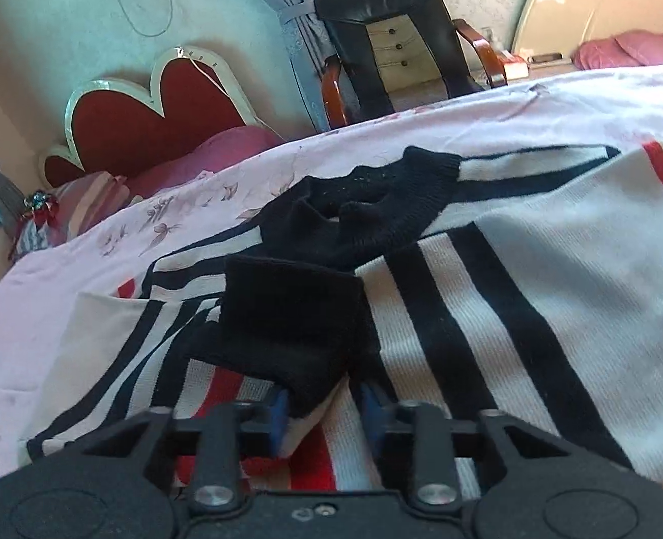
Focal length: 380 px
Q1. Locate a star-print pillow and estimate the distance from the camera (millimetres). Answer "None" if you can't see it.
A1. None

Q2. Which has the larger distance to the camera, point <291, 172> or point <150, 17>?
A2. Point <150, 17>.

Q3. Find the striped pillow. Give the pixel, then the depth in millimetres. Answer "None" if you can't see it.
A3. <86, 201>, 1455 millimetres

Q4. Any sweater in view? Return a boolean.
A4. True

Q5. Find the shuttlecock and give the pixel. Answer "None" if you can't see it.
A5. None

